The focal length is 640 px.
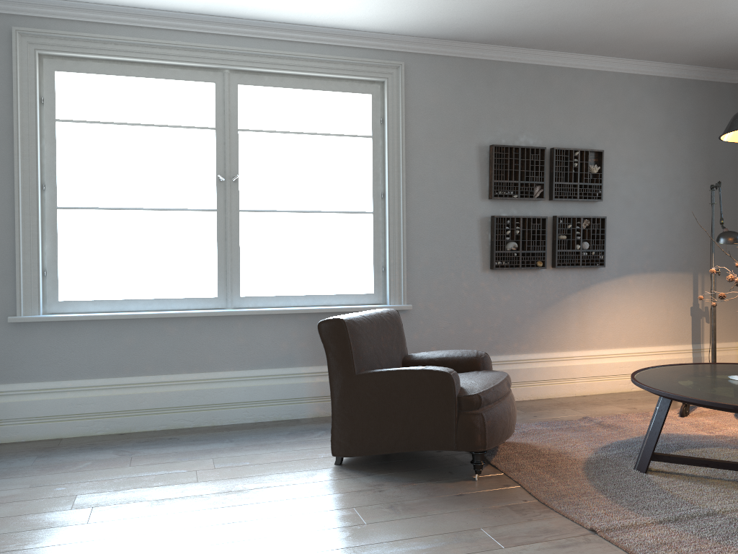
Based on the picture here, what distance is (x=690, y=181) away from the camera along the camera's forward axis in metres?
5.53

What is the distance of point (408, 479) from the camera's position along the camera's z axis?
10.4 feet

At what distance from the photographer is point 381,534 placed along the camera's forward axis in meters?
2.52

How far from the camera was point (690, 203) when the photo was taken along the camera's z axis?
5.54 m

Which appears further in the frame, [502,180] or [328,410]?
[502,180]

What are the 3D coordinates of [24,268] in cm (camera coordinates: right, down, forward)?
(-214, -3, 398)

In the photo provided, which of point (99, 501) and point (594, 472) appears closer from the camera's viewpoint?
point (99, 501)

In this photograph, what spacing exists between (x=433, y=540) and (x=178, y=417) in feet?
7.64

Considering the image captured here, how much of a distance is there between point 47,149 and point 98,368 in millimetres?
1432

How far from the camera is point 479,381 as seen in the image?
3358 millimetres

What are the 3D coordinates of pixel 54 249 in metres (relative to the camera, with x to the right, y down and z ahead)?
(-2.01, -0.15, 4.08)

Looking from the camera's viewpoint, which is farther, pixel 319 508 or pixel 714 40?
pixel 714 40

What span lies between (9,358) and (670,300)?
5058 mm

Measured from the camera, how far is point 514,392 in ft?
16.4

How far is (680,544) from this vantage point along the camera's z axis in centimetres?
238

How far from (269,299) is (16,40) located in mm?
2255

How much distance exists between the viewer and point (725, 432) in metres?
3.93

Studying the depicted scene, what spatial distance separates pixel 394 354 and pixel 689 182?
339 centimetres

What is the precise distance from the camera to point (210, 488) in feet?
10.1

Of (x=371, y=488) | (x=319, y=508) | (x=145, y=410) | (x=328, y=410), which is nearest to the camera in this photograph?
(x=319, y=508)

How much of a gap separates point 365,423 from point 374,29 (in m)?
2.79

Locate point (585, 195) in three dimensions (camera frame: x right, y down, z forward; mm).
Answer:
(1755, -629, 5179)

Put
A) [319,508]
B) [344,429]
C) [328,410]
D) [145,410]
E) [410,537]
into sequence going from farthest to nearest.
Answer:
[328,410] → [145,410] → [344,429] → [319,508] → [410,537]
